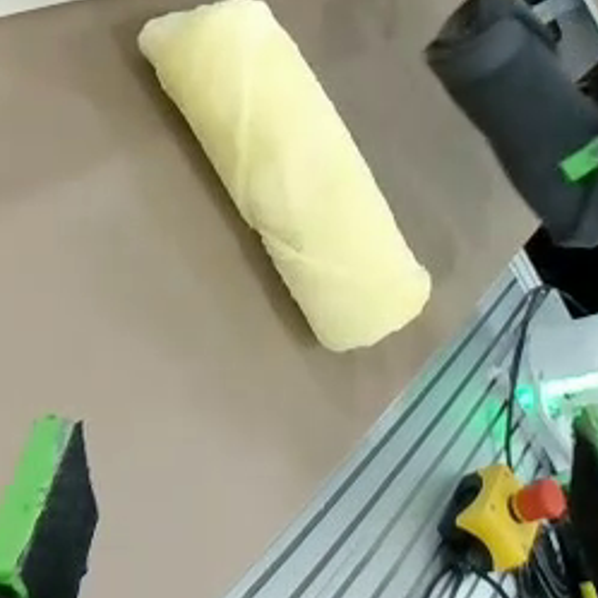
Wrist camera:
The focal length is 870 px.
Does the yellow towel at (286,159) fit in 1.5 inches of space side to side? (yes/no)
No.
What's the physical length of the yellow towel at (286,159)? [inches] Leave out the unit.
8.3
